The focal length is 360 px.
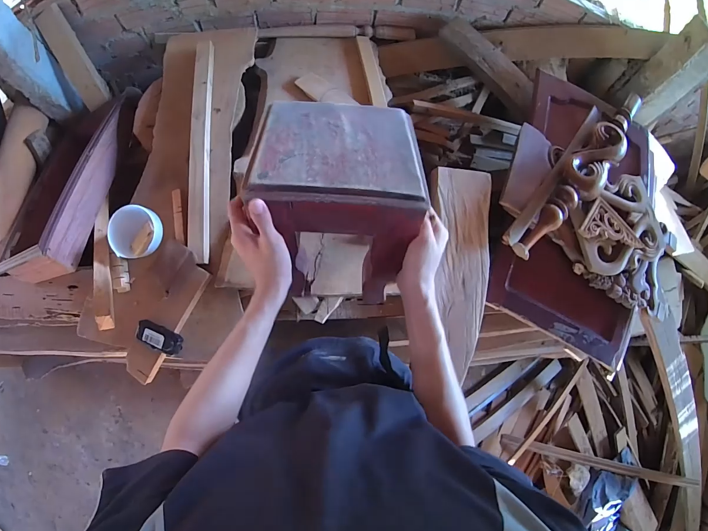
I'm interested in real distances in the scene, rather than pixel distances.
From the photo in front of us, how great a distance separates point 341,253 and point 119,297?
1.716 ft

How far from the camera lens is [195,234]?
2.334 ft

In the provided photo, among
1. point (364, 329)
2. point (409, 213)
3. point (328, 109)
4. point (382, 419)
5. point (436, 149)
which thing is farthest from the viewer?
point (436, 149)

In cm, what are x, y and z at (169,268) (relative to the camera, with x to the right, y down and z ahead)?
(-39.5, 0.3, 70.7)

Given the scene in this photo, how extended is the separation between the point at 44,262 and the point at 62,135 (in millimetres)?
616

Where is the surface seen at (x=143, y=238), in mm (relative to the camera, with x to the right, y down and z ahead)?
(-446, -64, 676)

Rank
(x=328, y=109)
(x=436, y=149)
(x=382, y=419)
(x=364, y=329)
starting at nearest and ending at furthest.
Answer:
(x=382, y=419)
(x=328, y=109)
(x=364, y=329)
(x=436, y=149)

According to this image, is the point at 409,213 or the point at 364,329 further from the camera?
the point at 364,329

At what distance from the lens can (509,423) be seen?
1.585m

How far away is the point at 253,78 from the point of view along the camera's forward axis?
88.1 centimetres

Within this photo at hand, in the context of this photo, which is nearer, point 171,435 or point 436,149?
point 171,435

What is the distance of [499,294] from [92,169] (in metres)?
1.019

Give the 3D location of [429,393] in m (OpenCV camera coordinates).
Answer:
(0.111, 0.175, 0.477)

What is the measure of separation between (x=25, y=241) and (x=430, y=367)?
1.061m

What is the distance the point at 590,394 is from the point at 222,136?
6.146 feet

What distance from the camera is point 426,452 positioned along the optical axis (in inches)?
12.49

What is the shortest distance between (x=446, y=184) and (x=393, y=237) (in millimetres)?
340

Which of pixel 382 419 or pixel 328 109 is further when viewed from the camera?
pixel 328 109

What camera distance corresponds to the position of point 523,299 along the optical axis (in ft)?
2.473

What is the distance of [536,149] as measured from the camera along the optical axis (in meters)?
0.762

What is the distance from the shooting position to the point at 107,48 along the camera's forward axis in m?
0.821

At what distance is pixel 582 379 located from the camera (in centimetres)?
140.4

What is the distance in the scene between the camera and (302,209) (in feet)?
1.449
